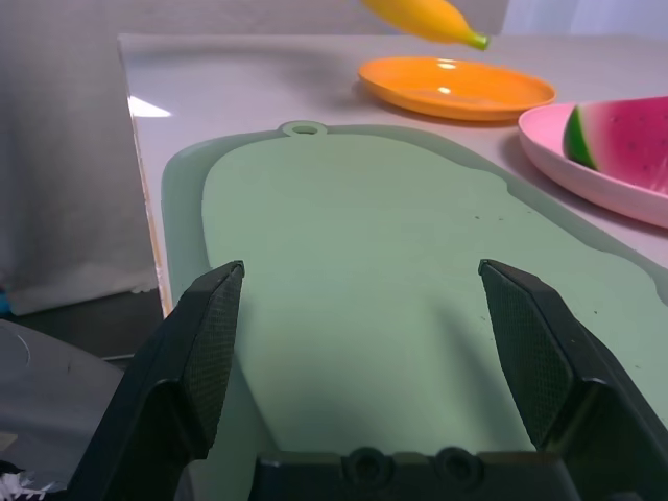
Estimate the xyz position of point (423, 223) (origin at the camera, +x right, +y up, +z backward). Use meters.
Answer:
(0.050, 0.014, -0.216)

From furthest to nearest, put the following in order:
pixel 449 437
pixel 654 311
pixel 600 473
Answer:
pixel 654 311 > pixel 449 437 > pixel 600 473

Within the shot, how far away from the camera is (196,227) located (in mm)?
200

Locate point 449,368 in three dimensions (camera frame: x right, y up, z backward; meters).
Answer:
(0.042, -0.041, -0.142)

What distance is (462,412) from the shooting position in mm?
128

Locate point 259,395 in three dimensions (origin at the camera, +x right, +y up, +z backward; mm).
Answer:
(-22, -45, -128)

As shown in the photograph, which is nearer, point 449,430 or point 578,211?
point 449,430

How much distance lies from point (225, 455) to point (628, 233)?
234 mm

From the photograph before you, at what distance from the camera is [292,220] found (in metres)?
0.21

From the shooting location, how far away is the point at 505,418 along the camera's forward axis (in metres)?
0.13

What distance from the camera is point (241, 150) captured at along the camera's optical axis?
0.905ft

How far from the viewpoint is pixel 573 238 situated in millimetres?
212

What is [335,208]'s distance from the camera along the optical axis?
8.81 inches

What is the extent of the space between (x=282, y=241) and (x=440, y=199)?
0.10 metres

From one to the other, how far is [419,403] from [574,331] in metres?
0.06

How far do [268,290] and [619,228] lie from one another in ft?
0.66

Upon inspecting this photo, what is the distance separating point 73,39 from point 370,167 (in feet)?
2.95

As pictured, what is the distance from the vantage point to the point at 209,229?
0.20 meters

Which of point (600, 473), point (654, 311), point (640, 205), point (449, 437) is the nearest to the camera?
point (600, 473)

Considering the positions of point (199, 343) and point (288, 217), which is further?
point (288, 217)

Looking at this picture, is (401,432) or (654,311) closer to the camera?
(401,432)

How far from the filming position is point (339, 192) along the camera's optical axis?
23.7cm

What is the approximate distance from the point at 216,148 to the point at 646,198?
0.25 m
